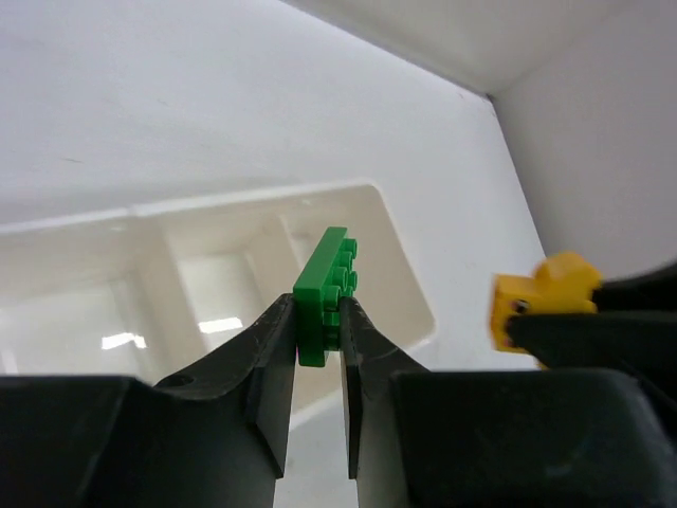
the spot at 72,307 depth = 26 cm
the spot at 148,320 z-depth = 29 cm
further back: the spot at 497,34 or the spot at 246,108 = the spot at 497,34
